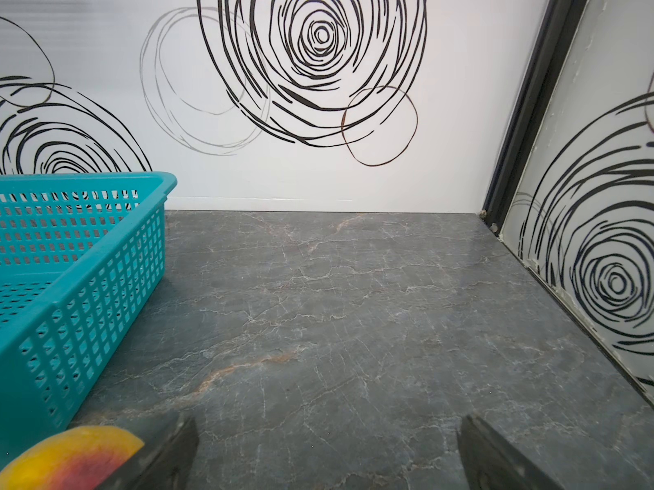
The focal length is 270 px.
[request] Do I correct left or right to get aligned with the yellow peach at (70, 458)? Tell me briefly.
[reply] To center on the yellow peach at (70, 458), the arm must translate left.
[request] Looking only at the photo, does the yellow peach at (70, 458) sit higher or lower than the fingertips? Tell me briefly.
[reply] In the photo, the yellow peach at (70, 458) appears lower than the fingertips.
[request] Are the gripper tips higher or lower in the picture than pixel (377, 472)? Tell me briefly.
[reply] The gripper tips are higher in the picture.
